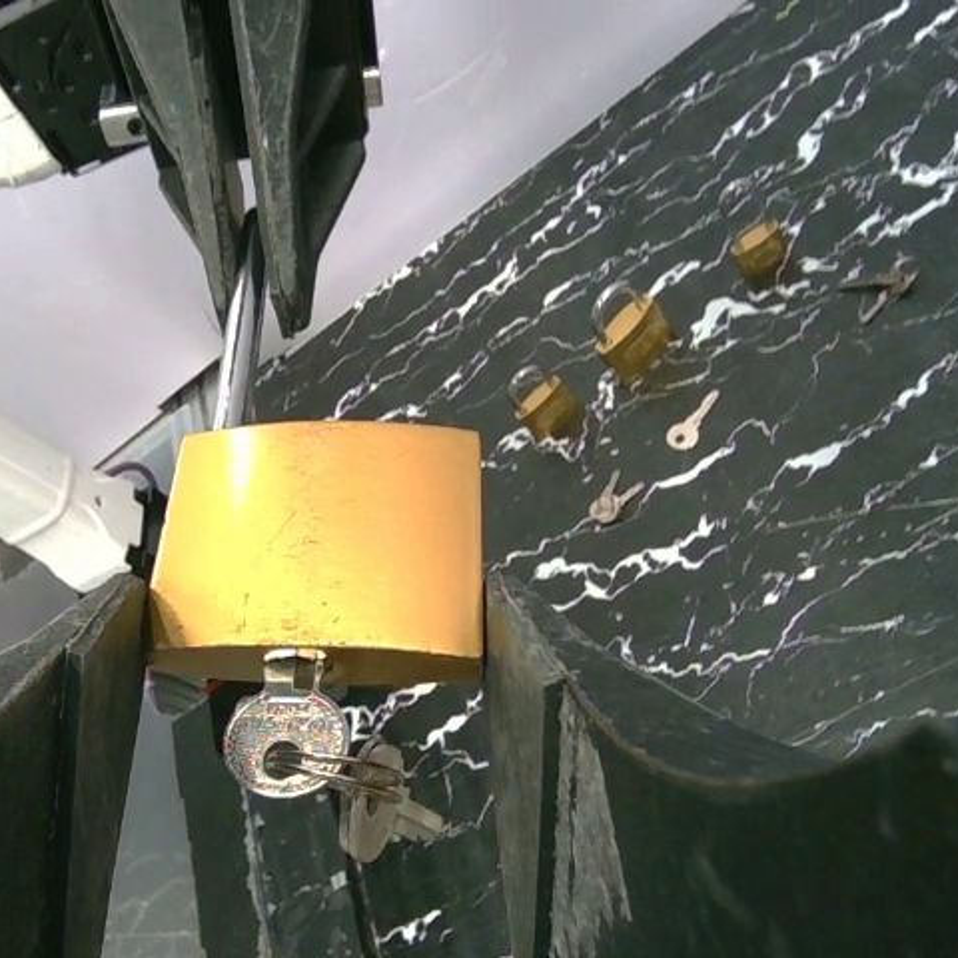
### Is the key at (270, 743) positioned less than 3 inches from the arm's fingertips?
yes

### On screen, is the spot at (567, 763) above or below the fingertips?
below

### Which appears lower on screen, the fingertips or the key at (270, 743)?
the key at (270, 743)

